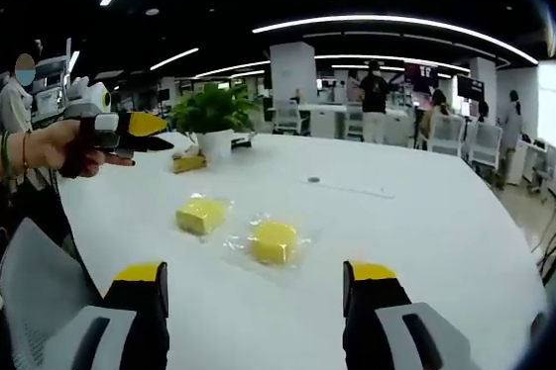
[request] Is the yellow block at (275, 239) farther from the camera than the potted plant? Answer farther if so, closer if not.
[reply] Closer.
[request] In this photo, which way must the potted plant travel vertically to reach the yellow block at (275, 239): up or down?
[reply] Down.
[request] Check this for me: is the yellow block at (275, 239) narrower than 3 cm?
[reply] No.
